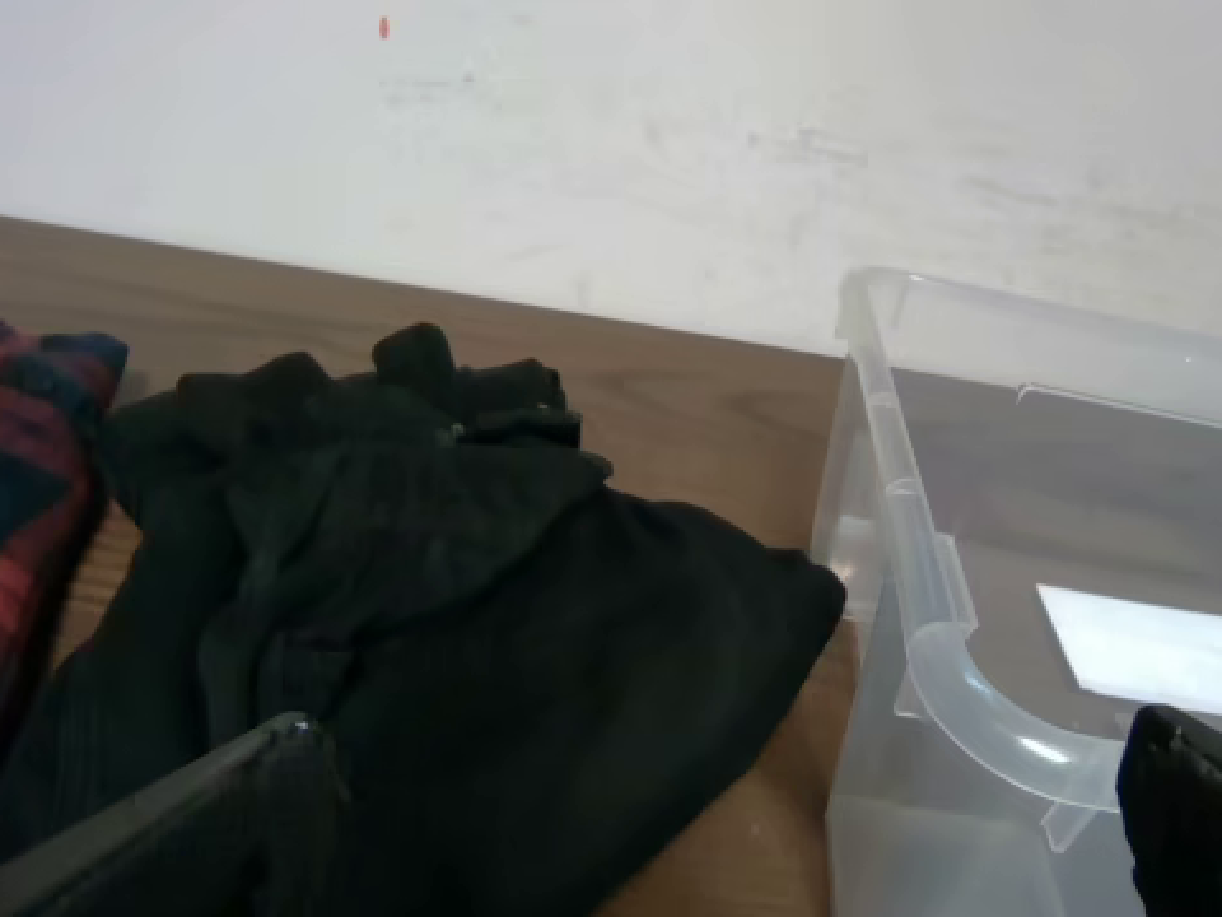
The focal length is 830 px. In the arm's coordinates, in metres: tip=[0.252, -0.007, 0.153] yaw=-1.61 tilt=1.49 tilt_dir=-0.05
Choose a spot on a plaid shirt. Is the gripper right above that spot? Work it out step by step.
Plaid shirt: at (1, 393)
Where the gripper would land: below the image
Gap right in the image: about -0.260 m
Gap up in the image: about 0.223 m
Image right, in the arm's axes = (cos(yaw), sin(yaw)) = (cos(-1.61), sin(-1.61)) = (-0.039, -0.999)
Image up, in the arm's axes = (-sin(yaw), cos(yaw)) = (0.999, -0.039)
Move = gap right * image right + gap up * image up = -0.260 * (-0.039, -0.999) + 0.223 * (0.999, -0.039) = (0.233, 0.251) m
Goal = tip + move = (0.252, -0.007) + (0.233, 0.251) = (0.485, 0.244) m
Distance to move = sqrt(0.233^2 + 0.251^2) = 0.342 m
Lined up (within 0.02 m)? 0.342 >= 0.02, so no
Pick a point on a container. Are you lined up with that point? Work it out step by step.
Container: at (1149, 513)
Where the gripper would land: below the image
Gap right in the image: about 0.255 m
Gap up in the image: about 0.287 m
Image right, in the arm's axes = (cos(yaw), sin(yaw)) = (cos(-1.61), sin(-1.61)) = (-0.039, -0.999)
Image up, in the arm's axes = (-sin(yaw), cos(yaw)) = (0.999, -0.039)
Move = gap right * image right + gap up * image up = 0.255 * (-0.039, -0.999) + 0.287 * (0.999, -0.039) = (0.277, -0.266) m
Goal = tip + move = (0.252, -0.007) + (0.277, -0.266) = (0.529, -0.273) m
Distance to move = sqrt(0.277^2 + (-0.266)^2) = 0.384 m
Lined up (within 0.02 m)? 0.384 >= 0.02, so no
